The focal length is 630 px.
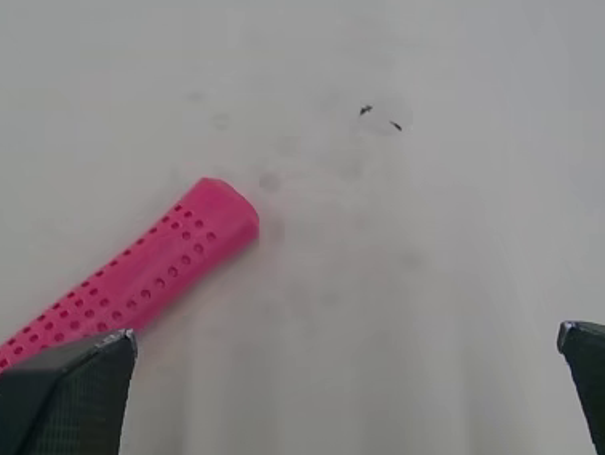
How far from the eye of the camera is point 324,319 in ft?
0.56

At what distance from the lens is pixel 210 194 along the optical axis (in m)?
0.18

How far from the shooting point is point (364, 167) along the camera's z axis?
0.653 ft

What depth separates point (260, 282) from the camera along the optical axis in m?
0.18

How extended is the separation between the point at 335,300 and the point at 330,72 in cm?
8.6

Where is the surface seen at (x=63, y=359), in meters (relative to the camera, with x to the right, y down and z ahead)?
(-0.030, 0.017, 0.077)

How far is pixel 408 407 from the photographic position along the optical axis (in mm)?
158

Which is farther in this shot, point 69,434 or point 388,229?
point 388,229

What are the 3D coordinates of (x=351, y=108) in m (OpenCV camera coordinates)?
(0.016, -0.039, 0.211)

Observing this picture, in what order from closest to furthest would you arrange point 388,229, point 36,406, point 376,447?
point 36,406
point 376,447
point 388,229

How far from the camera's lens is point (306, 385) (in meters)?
0.16

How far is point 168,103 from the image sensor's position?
21.2 centimetres

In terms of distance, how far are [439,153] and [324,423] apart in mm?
96

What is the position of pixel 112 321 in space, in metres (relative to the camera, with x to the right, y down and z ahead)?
(-0.048, 0.024, 0.156)

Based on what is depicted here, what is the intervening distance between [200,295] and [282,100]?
0.07 meters

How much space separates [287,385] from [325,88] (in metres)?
0.10

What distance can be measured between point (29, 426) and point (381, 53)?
0.19 m

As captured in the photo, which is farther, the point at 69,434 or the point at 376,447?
the point at 376,447

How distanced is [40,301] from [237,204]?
60 mm

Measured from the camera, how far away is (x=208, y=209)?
0.568 feet

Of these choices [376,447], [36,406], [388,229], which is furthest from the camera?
[388,229]

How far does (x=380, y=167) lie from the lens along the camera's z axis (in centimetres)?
20.0
